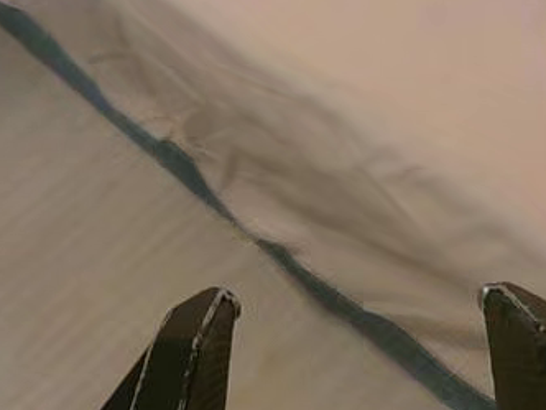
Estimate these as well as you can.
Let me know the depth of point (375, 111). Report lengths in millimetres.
414 millimetres
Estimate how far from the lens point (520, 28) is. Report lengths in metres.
0.409 metres
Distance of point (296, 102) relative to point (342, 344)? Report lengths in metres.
0.418 metres
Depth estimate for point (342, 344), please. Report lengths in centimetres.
79.8 centimetres
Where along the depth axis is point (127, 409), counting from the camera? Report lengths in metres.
0.077 metres
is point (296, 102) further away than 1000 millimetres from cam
no
